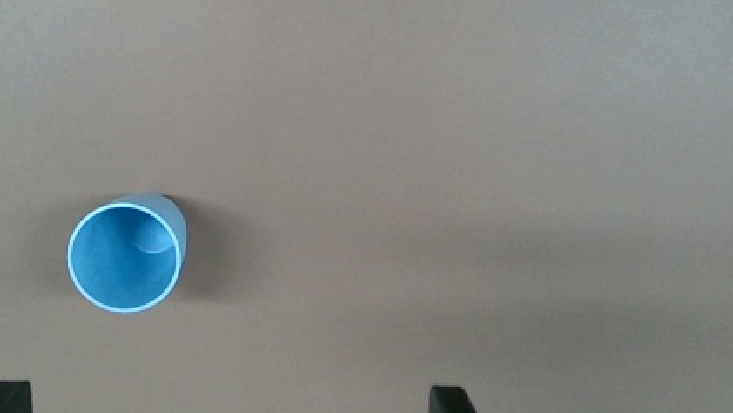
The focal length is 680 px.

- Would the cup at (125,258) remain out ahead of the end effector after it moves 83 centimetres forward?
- Nope
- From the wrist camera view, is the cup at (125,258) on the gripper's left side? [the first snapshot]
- Yep
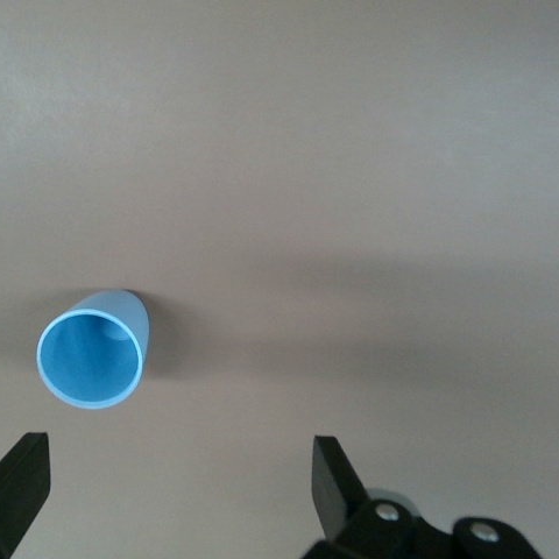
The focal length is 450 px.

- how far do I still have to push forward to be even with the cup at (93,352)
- 23.8 centimetres
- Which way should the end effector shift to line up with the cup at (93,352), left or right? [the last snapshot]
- Left
